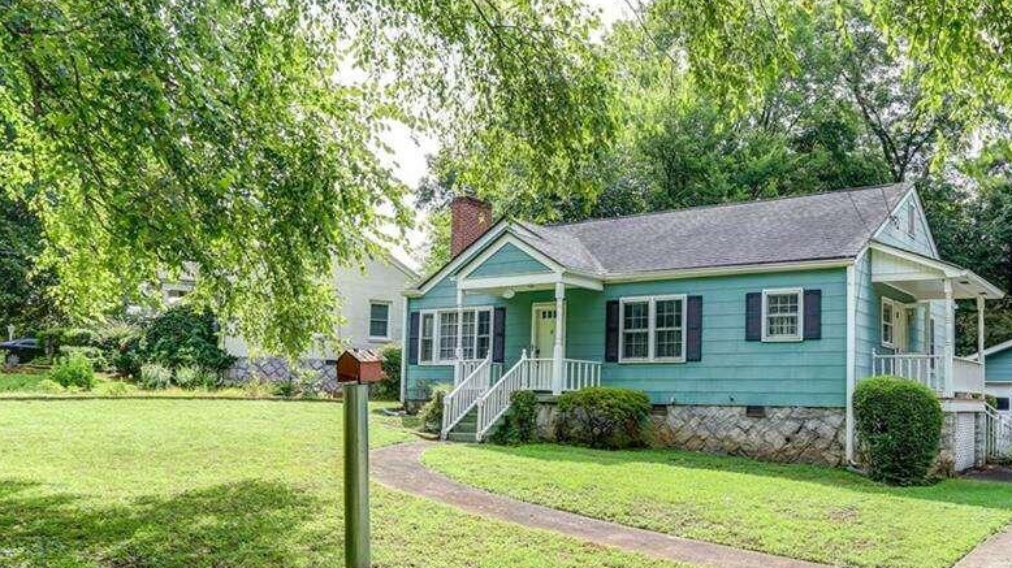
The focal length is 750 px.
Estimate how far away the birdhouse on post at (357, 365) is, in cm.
512.1
